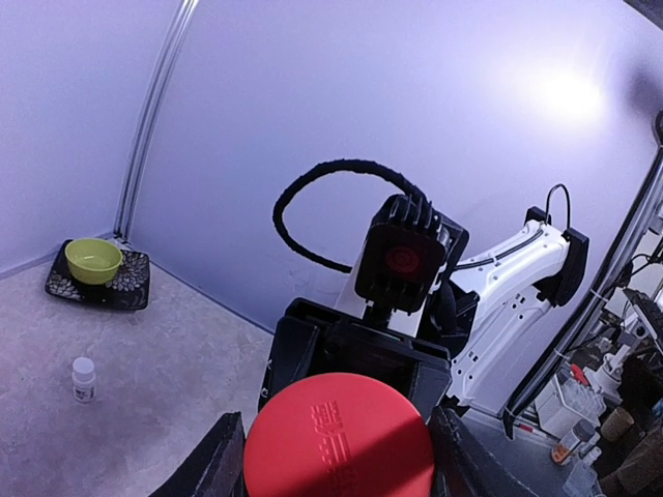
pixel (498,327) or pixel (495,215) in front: pixel (498,327)
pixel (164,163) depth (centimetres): 75.4
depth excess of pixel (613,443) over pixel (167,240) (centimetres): 133.0
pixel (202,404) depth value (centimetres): 47.6
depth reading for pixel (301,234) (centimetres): 72.2
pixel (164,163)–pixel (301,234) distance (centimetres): 36.2
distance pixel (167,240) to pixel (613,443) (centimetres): 349.1
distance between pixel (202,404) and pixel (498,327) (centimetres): 43.1
